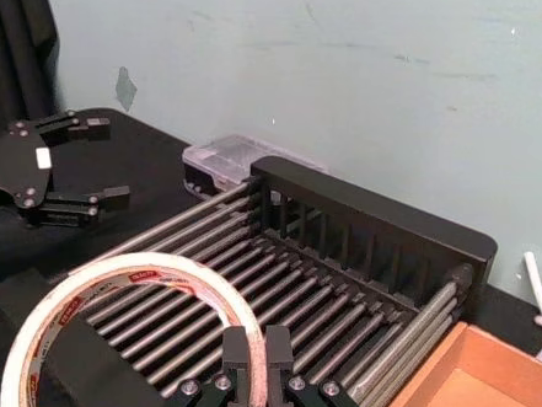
Input: What's the z-distance of the point at x=19, y=257 from the camera in inches? Just the number.
Output: 18.4
Input: Report the point-to-point distance between the point at x=12, y=399 and the point at x=59, y=64. Measure in inches. Just the number.
Output: 37.9
Input: How far back from the lens is the point at x=12, y=399 in inches? Just the number.
Output: 6.3
Input: More than 20 inches between the camera and the point at x=59, y=64?
Output: yes
Input: The point at x=200, y=251 is less than 39 inches from camera, true?
Output: yes
